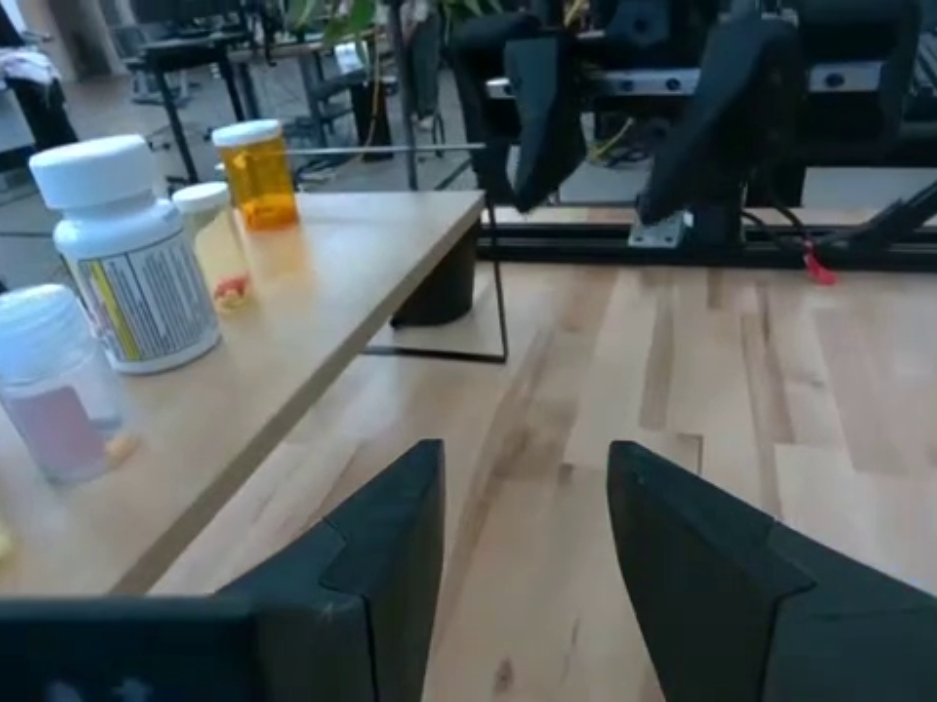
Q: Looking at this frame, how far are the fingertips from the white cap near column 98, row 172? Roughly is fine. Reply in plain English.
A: 217 mm from the fingertips.
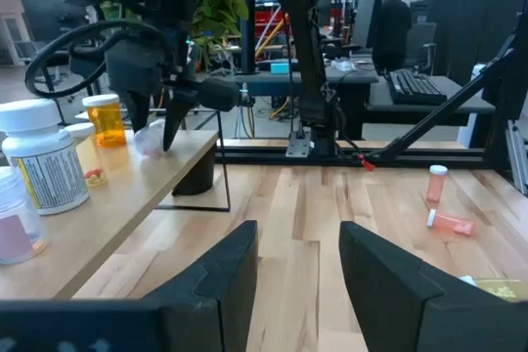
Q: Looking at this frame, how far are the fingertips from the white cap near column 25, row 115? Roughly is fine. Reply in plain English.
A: 250 mm from the fingertips.
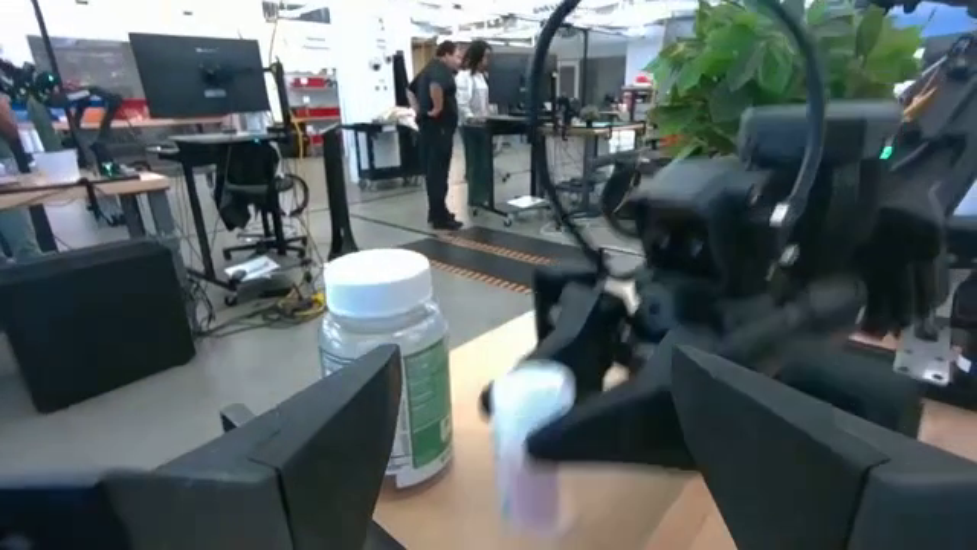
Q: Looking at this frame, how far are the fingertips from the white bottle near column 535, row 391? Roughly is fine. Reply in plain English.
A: 80 mm from the fingertips.
